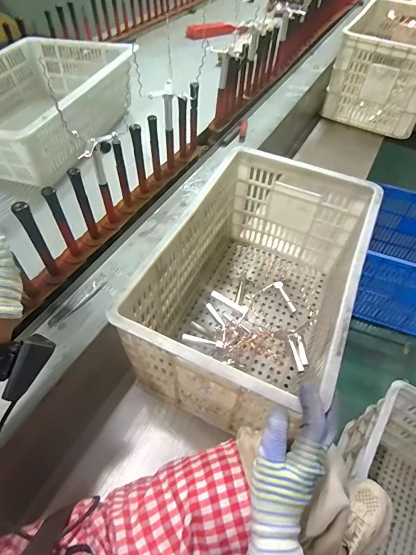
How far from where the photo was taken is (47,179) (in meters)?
0.755

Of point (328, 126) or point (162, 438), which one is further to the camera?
point (328, 126)

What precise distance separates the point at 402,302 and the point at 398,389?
640 mm

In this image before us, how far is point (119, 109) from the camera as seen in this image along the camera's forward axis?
93.2 centimetres

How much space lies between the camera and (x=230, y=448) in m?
0.437

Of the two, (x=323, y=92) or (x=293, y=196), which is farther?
(x=323, y=92)

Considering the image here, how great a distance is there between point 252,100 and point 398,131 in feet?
2.141

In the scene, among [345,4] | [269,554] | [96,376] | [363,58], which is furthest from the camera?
[345,4]

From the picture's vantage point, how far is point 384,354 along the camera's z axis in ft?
5.298

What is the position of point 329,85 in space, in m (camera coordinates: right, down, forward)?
(0.468, -0.740, 1.279)

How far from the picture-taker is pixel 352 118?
4.379 feet

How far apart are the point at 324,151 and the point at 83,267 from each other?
1.009 m

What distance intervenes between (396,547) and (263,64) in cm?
162.6

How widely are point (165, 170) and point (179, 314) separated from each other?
1.080 feet

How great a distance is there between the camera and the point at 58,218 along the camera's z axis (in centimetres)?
53.9

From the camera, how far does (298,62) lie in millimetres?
1226

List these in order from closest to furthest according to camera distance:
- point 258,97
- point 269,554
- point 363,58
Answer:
1. point 269,554
2. point 258,97
3. point 363,58

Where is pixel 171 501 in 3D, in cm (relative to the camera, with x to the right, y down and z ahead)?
(-4.4, 26.8, 39.9)

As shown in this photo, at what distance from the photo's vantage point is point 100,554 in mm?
375

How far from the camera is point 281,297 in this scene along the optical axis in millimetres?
777

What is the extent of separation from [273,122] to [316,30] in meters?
0.773

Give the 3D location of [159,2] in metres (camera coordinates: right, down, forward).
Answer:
(-0.213, -1.219, 1.474)

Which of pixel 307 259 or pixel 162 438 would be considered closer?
pixel 162 438
